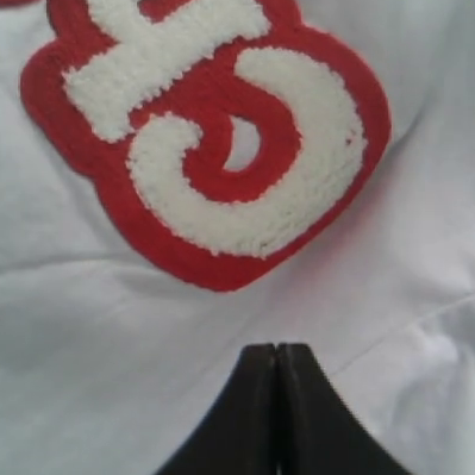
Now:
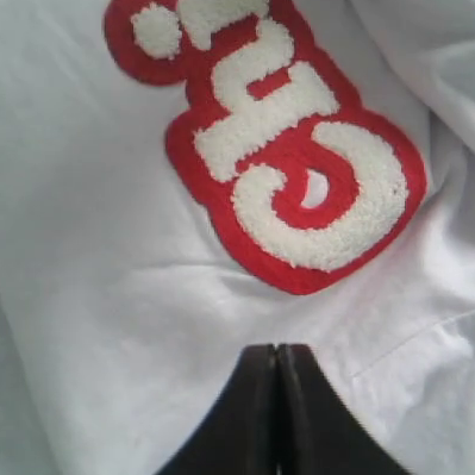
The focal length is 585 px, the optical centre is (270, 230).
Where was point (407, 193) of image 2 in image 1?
[365, 143]
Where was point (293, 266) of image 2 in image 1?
[215, 253]
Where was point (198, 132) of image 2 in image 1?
[70, 73]
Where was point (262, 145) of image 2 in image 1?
[166, 87]
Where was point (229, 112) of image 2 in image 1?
[114, 41]
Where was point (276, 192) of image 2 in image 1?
[189, 151]
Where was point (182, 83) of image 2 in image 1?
[41, 2]
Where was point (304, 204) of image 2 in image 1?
[227, 166]
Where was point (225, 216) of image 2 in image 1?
[119, 189]
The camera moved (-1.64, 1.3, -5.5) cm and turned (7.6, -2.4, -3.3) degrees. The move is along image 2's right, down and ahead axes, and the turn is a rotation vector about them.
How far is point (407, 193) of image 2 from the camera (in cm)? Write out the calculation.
Same point in image 1: (365, 143)
Lens distortion: small
With the camera's turn undone = (365, 143) rotated by (-7.6, 2.4, 3.3) degrees = (392, 227)
Disparity in y = 227 − 193 = 34 px
Pixels from centre = 227 − 230 = -3 px
Depth = (focal length × move down − pixels from centre × move ahead) ÷ disparity = (585 × 1.3 − (-3) × (-5.5)) ÷ 34 = (760.5 − 16.5) ÷ 34 = 744 ÷ 34 = 21.9 cm
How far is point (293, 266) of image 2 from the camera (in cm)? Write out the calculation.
Same point in image 1: (215, 253)
Lens distortion: small
With the camera's turn undone = (215, 253) rotated by (-7.6, 2.4, 3.3) degrees = (236, 329)
Disparity in y = 329 − 266 = 63 px
Pixels from centre = 329 − 230 = 99 px
Depth = (focal length × move down − pixels from centre × move ahead) ÷ disparity = (585 × 1.3 − 99 × (-5.5)) ÷ 63 = (760.5 − (-544.5)) ÷ 63 = 1305 ÷ 63 = 20.7 cm
